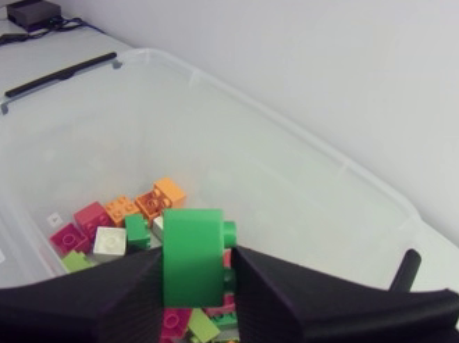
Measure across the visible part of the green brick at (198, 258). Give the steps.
Real span ~ 3.3 cm
Opposite edges: (198, 208), (198, 308)
Span in the image = 308 - 208 = 100 px
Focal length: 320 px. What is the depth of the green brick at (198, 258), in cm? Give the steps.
Depth = focal length * real span / span in the image = 320 * 3.3 / 100 = 10.6 cm
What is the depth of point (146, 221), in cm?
32.0
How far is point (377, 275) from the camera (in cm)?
16.3
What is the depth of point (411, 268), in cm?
13.3
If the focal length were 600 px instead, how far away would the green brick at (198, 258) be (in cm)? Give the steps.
Depth = focal length * real span / span in the image = 600 * 3.3 / 100 = 19.8 cm
